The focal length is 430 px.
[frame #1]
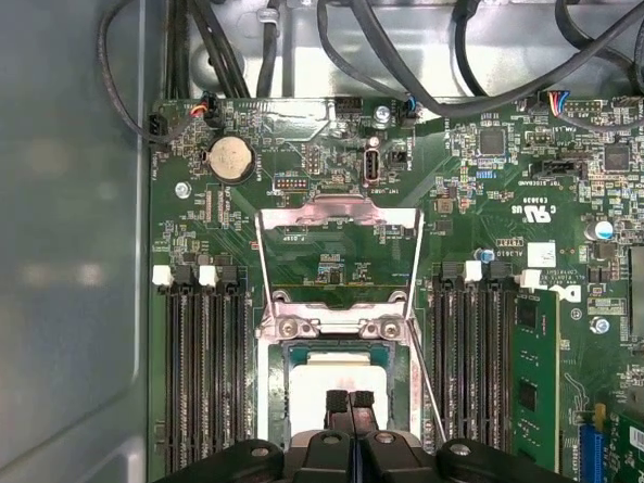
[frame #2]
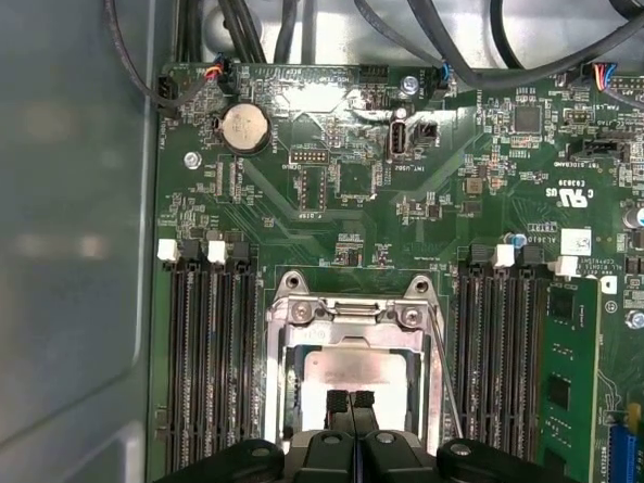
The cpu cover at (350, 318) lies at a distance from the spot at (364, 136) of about 0.08 meters.
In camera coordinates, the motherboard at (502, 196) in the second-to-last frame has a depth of 0.20 meters.
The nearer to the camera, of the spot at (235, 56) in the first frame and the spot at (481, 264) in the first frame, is the spot at (481, 264) in the first frame.
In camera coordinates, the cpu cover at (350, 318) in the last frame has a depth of 0.18 meters.
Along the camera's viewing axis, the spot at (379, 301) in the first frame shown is 0.20 meters out.
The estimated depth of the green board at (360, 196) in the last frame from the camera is 0.19 meters.
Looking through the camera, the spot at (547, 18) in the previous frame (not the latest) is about 0.22 meters away.
